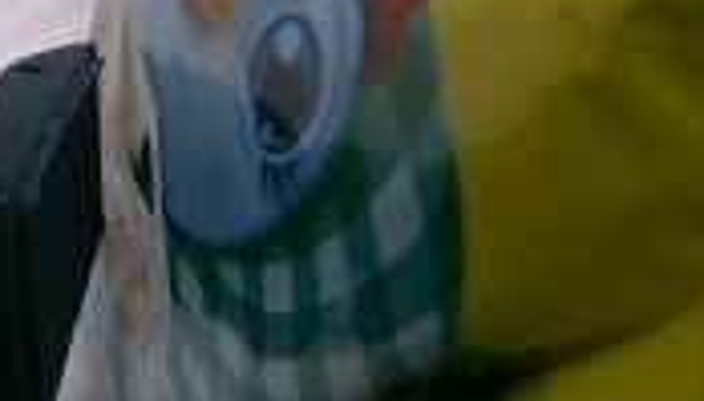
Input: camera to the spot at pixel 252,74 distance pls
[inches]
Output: Along the camera's viewing axis, the spot at pixel 252,74 is 2.7 inches out.
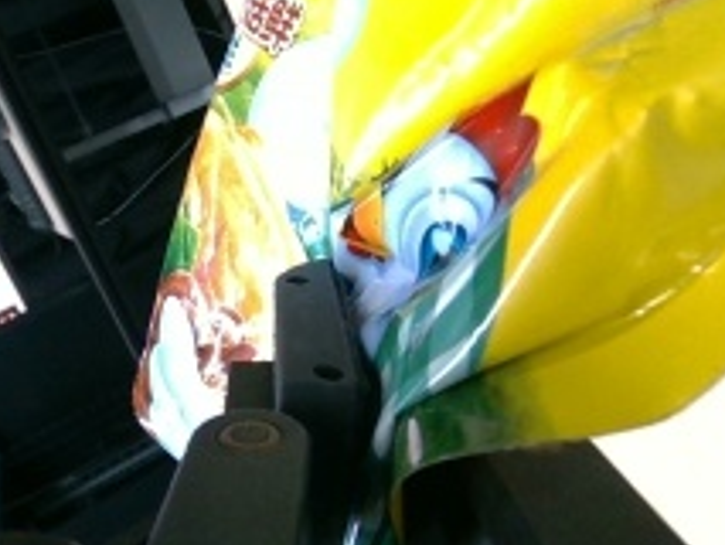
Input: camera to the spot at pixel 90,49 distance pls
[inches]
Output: Along the camera's viewing axis, the spot at pixel 90,49 is 85.8 inches out.
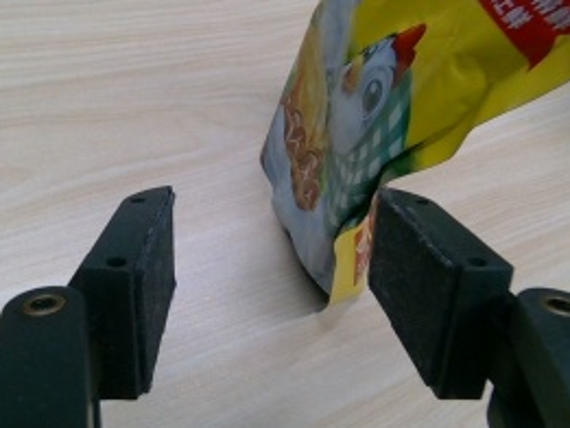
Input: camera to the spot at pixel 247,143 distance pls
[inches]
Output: Along the camera's viewing axis, the spot at pixel 247,143 is 8.8 inches out.
